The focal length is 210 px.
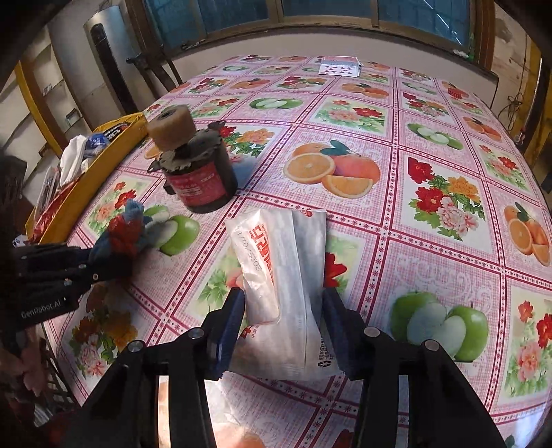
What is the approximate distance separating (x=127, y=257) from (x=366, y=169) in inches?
9.20

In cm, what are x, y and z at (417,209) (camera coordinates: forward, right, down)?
(15.4, 12.1, -1.4)

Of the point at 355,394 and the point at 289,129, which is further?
the point at 289,129

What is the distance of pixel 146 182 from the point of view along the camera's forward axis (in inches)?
9.33

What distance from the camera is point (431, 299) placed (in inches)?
4.34

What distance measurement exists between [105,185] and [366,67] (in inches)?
25.52

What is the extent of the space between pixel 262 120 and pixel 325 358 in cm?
28.2

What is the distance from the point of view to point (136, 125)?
30.3 centimetres

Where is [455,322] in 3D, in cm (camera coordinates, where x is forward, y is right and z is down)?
(9.5, 12.3, 6.5)

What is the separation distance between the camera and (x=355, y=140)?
0.218m

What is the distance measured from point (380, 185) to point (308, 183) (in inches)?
2.61

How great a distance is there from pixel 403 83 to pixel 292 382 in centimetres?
56.0

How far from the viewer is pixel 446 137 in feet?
0.691

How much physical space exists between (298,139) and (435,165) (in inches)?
6.34

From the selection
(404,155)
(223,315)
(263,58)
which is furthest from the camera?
(263,58)

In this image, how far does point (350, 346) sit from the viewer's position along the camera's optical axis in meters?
0.064

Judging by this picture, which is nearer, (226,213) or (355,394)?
(355,394)

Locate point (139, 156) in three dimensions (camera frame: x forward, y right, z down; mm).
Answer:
(292, -229, -118)

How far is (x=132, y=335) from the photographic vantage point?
0.403 ft

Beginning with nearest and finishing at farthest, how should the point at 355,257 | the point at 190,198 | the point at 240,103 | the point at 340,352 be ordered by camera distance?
1. the point at 340,352
2. the point at 355,257
3. the point at 190,198
4. the point at 240,103

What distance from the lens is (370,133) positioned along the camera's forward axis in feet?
0.734

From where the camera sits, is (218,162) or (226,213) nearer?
(218,162)

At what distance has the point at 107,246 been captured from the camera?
0.136 metres
